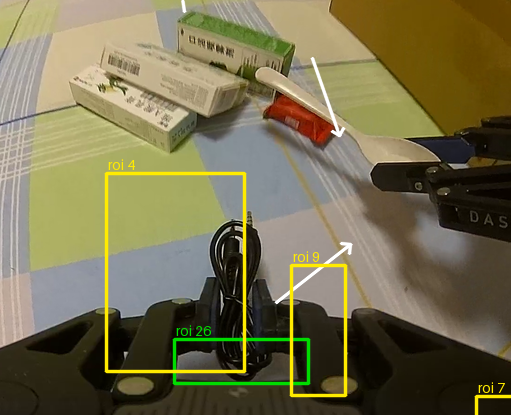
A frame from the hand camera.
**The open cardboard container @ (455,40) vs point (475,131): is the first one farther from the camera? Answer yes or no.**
yes

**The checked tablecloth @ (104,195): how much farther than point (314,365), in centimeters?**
17.8 cm

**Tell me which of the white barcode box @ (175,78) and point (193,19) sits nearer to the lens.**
the white barcode box @ (175,78)

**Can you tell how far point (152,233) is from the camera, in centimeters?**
23.5 cm

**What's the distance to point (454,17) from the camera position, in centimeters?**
26.1 cm

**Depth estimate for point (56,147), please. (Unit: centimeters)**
26.6 cm

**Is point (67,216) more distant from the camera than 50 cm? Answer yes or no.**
no

